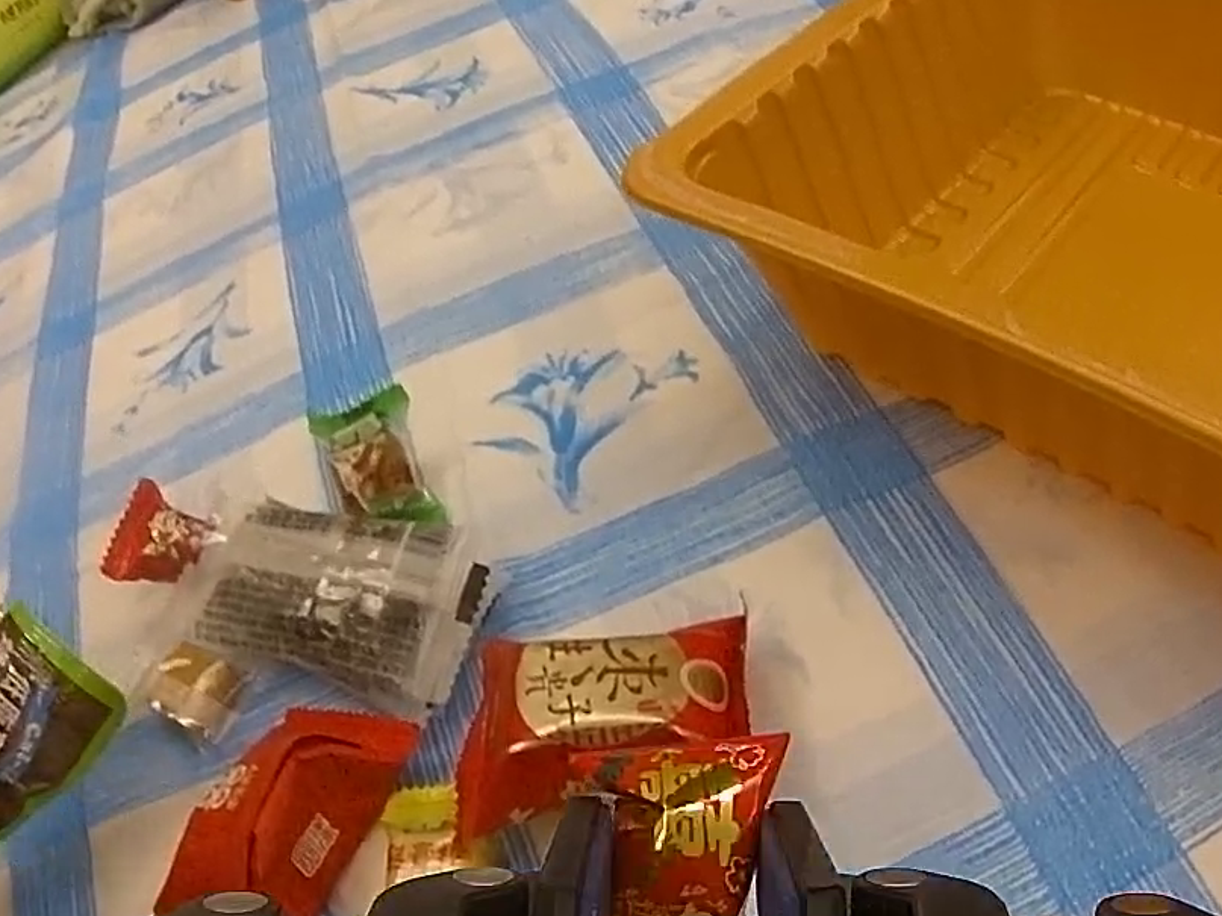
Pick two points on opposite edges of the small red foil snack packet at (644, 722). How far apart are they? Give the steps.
Physical size ≈ 6.0 cm
Opposite edges: (465, 741), (747, 712)
Size in pixels = √((747 - 465)² + (741 - 712)²) = 283 px
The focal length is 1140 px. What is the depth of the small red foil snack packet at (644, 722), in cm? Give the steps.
Depth = focal length · physical size / size in pixels = 1140 · 6.0 / 283 = 24.2 cm
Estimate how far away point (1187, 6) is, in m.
0.313
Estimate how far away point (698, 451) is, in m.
0.296
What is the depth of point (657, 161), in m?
0.265
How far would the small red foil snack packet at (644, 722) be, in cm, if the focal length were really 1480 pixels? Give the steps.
Depth = focal length · physical size / size in pixels = 1480 · 6.0 / 283 = 31.4 cm
